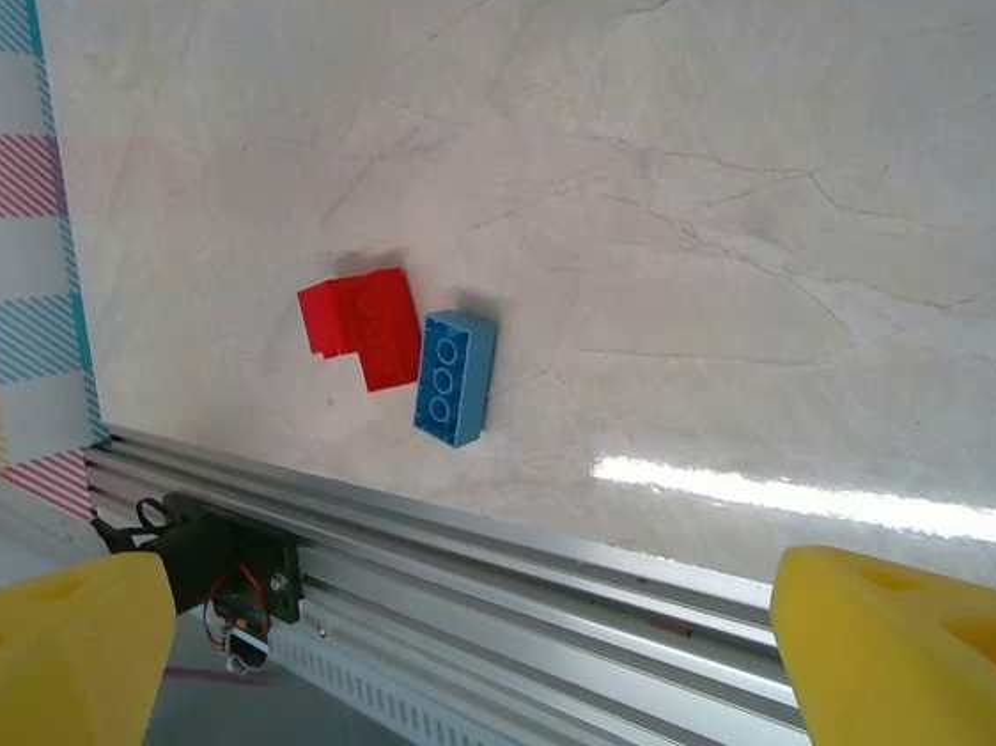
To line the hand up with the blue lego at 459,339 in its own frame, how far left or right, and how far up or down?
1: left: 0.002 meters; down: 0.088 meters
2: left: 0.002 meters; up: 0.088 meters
1
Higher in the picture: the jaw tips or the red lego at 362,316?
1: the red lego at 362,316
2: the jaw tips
1
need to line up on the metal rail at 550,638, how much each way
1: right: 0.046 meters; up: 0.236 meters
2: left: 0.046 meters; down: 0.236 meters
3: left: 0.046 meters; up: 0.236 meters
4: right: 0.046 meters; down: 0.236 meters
4
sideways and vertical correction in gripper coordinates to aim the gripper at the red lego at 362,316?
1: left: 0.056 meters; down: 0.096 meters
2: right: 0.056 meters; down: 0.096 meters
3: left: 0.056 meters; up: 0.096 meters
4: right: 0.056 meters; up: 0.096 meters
1
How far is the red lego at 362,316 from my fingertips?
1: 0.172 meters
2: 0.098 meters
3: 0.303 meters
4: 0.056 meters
3
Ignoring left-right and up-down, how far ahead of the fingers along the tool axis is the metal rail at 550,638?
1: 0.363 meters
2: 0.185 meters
2
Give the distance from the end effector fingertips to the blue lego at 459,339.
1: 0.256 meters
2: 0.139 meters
1
